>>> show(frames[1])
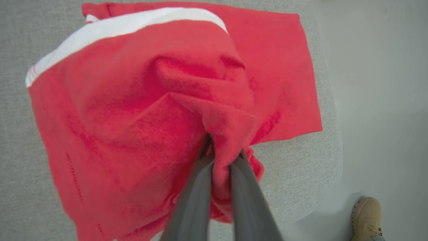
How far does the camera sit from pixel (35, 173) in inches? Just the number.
5.2
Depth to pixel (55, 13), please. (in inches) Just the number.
5.4
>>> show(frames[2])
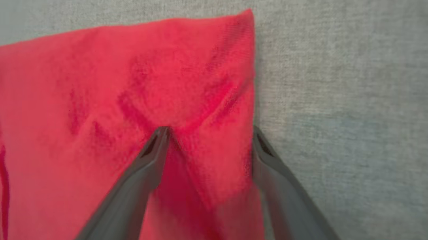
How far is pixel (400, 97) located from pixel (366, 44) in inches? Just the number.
1.0
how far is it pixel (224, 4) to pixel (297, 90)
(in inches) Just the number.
2.3
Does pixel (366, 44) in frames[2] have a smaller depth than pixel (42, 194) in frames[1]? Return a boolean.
True
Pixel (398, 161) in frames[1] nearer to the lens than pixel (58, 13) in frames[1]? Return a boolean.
False
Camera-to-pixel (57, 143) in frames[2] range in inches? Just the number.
4.6
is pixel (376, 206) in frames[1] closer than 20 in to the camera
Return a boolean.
False
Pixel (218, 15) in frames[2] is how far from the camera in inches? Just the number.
3.9
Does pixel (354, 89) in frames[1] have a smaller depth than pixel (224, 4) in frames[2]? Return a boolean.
False
